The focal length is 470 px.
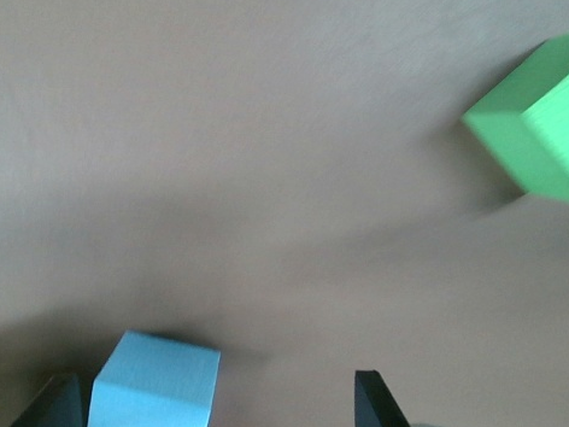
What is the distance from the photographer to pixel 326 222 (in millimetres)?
270

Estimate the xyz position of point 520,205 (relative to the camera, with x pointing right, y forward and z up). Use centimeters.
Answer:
(13.4, 27.5, 0.5)

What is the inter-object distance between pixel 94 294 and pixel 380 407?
20.0 centimetres

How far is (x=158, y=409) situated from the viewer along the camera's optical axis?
216mm

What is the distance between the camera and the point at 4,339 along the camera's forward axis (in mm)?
273

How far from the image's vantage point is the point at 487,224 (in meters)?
0.276

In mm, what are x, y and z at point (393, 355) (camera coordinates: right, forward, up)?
(66, 288, -86)

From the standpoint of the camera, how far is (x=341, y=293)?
0.914 feet

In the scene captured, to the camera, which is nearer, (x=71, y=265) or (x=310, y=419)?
(x=71, y=265)

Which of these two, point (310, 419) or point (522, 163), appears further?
point (310, 419)

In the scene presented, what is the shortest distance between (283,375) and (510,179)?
0.175m

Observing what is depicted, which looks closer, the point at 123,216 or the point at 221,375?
the point at 123,216

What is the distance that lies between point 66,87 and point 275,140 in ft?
0.390

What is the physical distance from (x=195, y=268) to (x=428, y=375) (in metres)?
0.156

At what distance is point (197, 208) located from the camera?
0.264 meters

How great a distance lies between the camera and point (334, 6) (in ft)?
0.814

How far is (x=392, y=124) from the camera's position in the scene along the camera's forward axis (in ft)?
0.858
